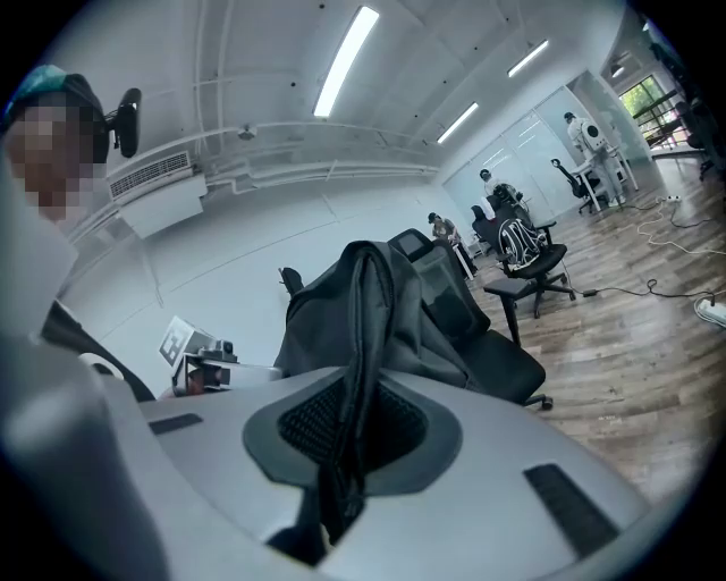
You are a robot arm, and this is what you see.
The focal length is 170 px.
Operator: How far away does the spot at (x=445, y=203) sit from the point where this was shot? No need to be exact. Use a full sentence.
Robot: The estimated depth of the spot at (x=445, y=203) from the camera is 4.6 metres.
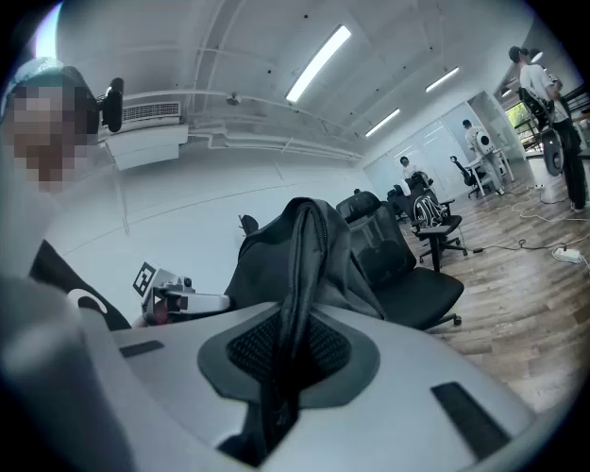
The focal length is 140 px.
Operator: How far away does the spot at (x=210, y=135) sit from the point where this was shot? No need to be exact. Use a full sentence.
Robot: The estimated depth of the spot at (x=210, y=135) from the camera is 1.5 metres.
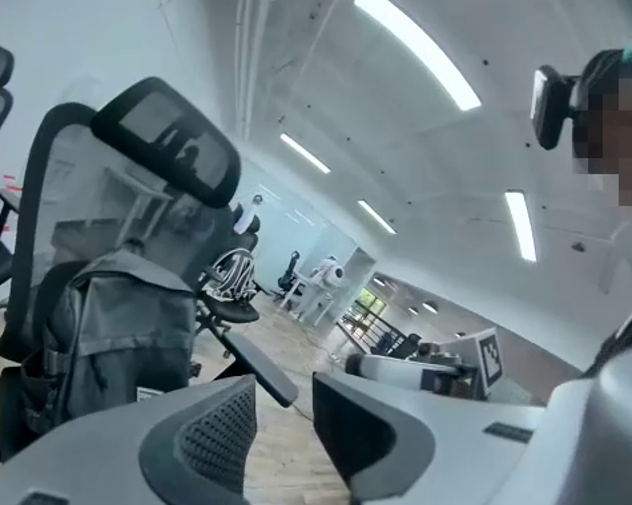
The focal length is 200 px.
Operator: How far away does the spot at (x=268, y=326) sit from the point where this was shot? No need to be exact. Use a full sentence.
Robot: The estimated depth of the spot at (x=268, y=326) from the camera is 2.7 metres.
